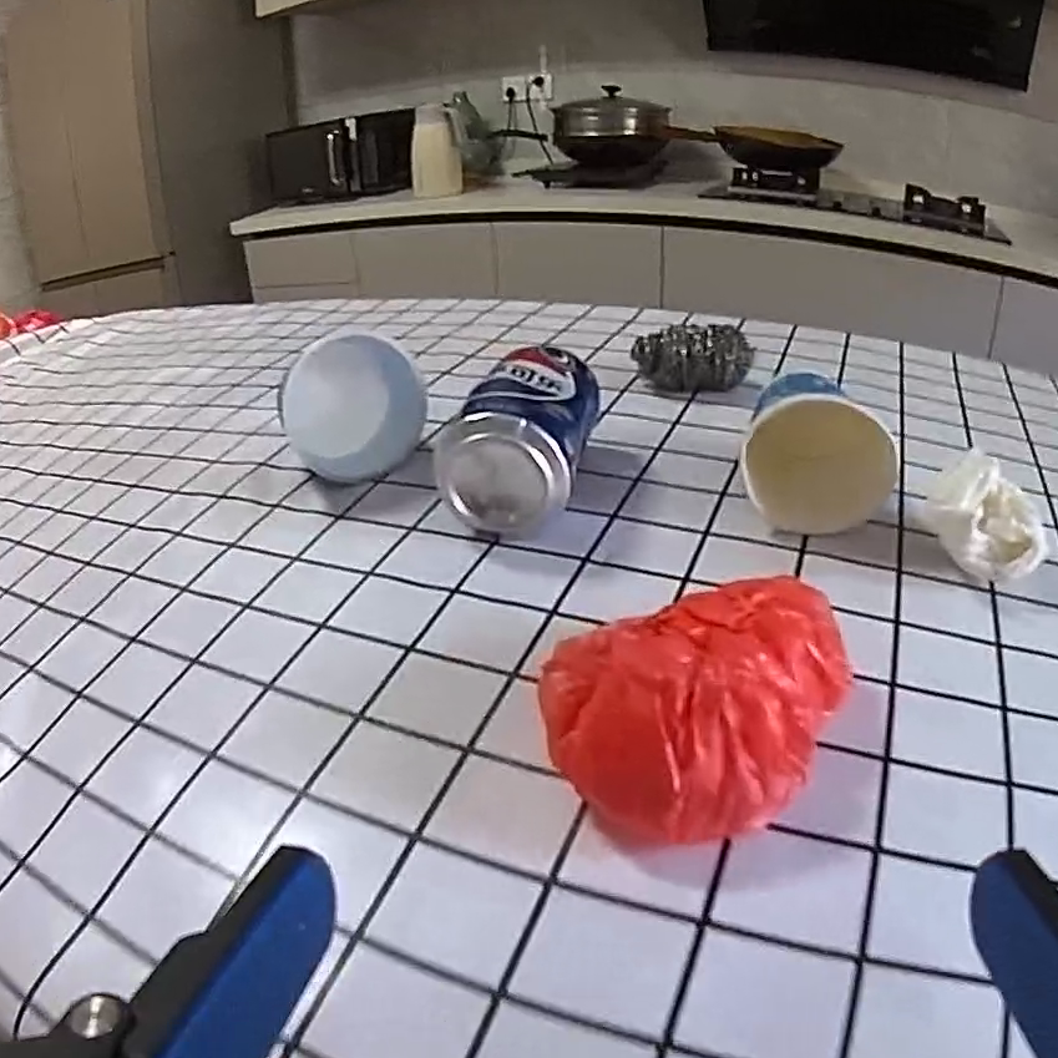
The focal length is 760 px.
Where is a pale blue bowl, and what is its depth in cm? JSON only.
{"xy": [354, 408], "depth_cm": 37.2}
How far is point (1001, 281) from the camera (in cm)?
137.8
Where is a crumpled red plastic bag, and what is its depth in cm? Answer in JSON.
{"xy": [697, 707], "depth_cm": 20.6}
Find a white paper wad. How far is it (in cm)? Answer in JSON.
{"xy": [987, 532], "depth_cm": 30.8}
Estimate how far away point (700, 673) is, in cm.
21.1
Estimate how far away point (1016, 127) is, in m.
1.528
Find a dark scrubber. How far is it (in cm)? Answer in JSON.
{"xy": [694, 360], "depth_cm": 46.0}
